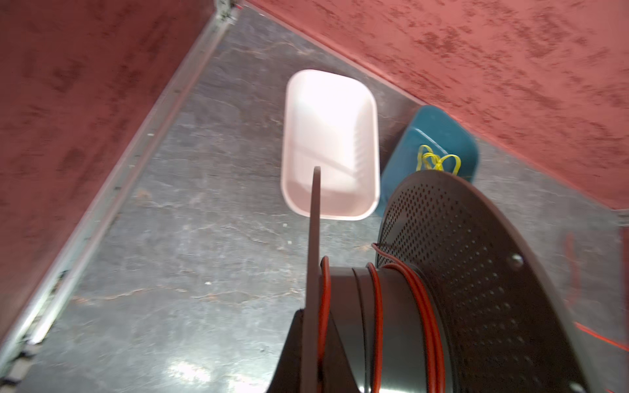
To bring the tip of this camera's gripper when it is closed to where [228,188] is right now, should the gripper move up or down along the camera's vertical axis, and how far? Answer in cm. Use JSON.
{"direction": "up", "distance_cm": 6.2}

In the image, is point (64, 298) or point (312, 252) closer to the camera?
point (312, 252)

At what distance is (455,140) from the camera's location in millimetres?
470

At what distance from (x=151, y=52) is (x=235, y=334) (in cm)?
43.9

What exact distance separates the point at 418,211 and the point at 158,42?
463 mm

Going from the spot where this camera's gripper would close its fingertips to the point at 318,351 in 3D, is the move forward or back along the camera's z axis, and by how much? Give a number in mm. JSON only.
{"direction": "back", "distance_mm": 25}

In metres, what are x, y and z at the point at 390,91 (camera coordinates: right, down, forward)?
(0.179, -0.221, 0.508)

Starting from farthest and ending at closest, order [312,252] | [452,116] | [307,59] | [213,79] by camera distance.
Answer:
1. [452,116]
2. [307,59]
3. [213,79]
4. [312,252]

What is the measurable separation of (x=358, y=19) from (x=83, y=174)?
53.3cm

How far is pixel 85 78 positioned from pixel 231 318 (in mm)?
355

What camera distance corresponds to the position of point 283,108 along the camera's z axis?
0.43 meters

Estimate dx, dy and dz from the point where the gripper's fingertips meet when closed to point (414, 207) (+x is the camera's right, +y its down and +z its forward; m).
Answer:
(0.066, -0.043, 0.047)

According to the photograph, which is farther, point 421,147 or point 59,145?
point 421,147

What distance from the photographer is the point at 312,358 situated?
6.0 centimetres

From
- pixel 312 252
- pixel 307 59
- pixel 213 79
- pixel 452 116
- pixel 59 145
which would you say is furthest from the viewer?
pixel 452 116

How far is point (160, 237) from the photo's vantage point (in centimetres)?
33.6

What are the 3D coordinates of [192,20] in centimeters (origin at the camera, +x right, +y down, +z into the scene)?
(-23.1, -31.4, 42.5)

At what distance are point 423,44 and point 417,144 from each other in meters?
0.18

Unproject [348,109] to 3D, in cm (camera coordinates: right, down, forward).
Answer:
(7.4, -16.2, 44.8)

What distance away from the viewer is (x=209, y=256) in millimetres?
348

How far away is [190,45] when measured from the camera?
1.465ft

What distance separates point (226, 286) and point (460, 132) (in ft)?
1.71

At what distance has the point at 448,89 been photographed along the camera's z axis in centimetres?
50.1

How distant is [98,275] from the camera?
12.13 inches

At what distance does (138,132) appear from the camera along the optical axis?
39.8 cm

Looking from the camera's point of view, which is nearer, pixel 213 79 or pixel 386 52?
pixel 213 79

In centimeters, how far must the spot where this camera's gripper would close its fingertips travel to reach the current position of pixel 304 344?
3.3
